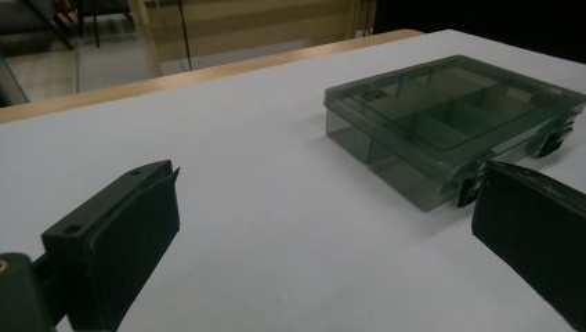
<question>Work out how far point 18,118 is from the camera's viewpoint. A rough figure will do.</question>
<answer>roughly 14 in</answer>
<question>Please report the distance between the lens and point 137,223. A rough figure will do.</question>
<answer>roughly 3 in</answer>
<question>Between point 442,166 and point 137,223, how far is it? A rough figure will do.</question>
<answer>roughly 7 in</answer>
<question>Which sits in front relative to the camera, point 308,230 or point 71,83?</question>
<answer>point 308,230</answer>
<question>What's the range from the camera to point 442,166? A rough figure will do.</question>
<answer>roughly 8 in</answer>
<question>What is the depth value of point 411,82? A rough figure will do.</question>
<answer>roughly 12 in</answer>
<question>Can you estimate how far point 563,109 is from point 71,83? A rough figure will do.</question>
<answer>roughly 104 in</answer>
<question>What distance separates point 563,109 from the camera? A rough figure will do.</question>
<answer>roughly 10 in</answer>
